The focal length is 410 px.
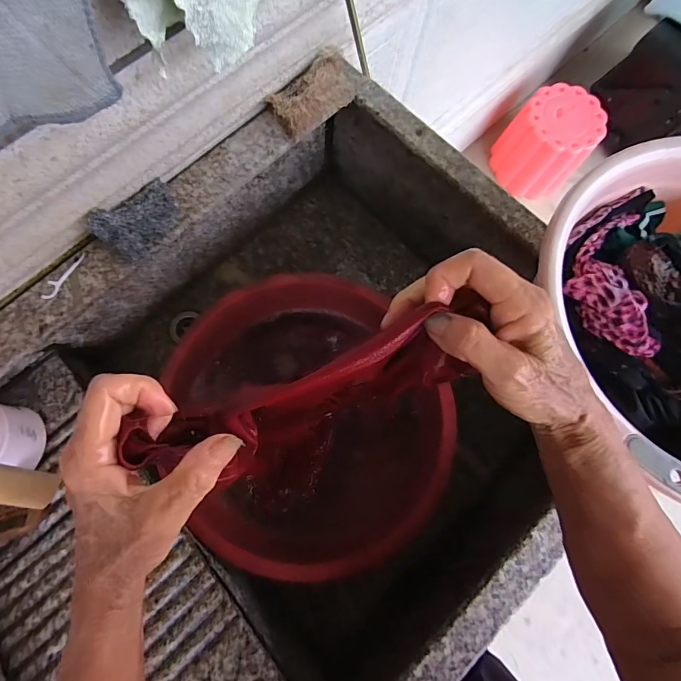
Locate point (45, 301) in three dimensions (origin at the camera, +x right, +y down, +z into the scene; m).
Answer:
(-0.339, -0.045, 0.438)

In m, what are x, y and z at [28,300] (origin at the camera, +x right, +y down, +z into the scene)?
(-0.359, -0.046, 0.437)

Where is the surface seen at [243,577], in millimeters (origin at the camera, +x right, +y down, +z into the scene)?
(-121, 292, 492)

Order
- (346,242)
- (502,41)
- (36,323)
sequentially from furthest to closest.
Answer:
(502,41) > (346,242) > (36,323)

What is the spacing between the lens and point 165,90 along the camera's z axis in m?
0.38

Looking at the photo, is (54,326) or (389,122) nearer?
(54,326)

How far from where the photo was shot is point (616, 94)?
4.136 feet

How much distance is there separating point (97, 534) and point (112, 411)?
0.203 feet

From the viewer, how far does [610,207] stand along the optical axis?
41.9cm

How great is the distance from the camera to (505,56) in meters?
1.00

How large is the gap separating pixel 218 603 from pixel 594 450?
396mm

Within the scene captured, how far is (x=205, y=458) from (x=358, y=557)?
36.5 centimetres

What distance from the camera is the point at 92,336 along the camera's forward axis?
0.58 metres

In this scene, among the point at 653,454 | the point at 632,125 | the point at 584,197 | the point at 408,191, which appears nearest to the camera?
the point at 653,454

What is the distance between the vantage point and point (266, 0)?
15.55 inches

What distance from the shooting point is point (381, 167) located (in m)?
0.62

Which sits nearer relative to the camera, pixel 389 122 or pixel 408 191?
pixel 389 122

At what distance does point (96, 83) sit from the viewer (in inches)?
10.70

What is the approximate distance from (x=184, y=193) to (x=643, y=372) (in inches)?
20.07

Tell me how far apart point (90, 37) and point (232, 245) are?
1.375 feet

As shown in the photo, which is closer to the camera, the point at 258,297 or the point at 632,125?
the point at 258,297

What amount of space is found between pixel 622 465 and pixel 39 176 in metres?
0.50

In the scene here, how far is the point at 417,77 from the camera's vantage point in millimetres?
757
